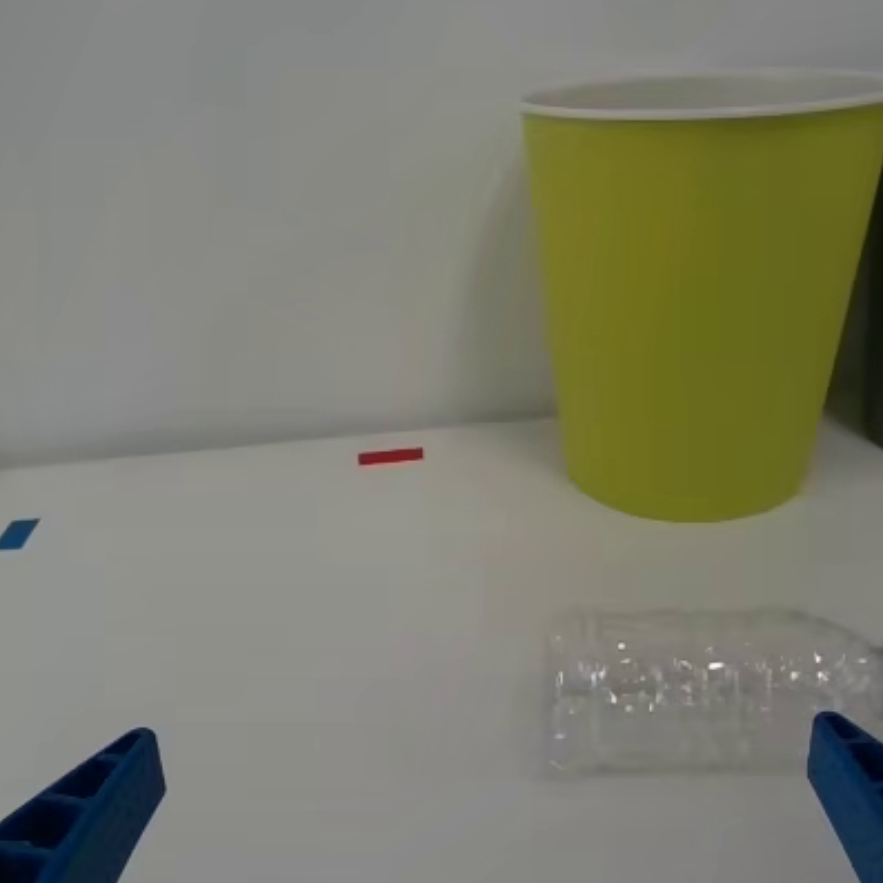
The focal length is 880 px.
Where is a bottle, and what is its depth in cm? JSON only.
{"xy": [761, 688], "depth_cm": 34.0}
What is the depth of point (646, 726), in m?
0.349
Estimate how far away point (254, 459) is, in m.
0.629
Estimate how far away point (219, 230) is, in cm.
58.2
